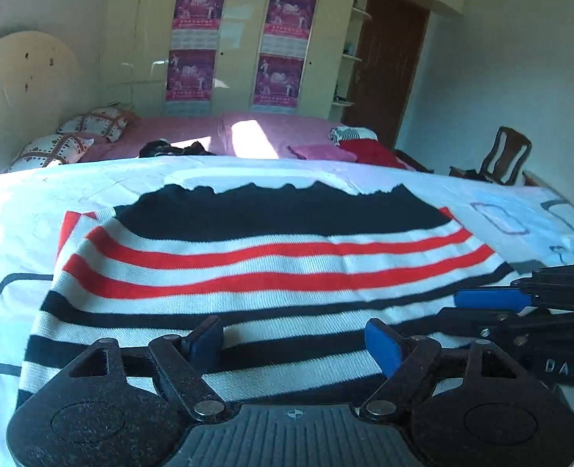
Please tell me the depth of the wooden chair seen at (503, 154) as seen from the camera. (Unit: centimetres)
It's roughly 202.5 cm from the lens.

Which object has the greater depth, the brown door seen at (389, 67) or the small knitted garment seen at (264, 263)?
The brown door is further away.

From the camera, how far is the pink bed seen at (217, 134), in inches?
The depth is 59.4 in.

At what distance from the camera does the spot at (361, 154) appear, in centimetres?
133.1 cm from the camera.

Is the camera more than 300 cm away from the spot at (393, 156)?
No.

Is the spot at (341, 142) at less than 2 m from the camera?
Yes.

